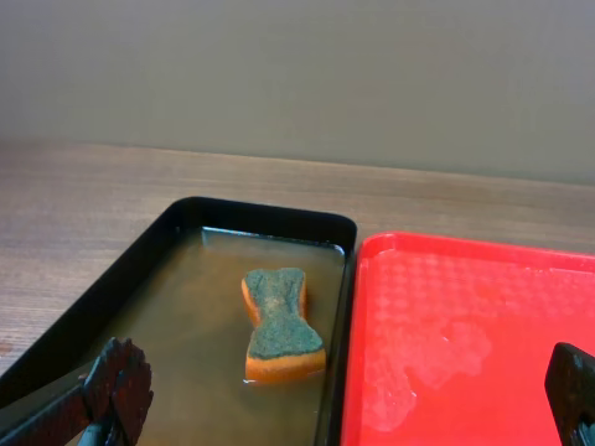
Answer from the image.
Query: Is the sponge at pixel (285, 357) inside 50 centimeters of the manipulator's finger tips?
Result: Yes
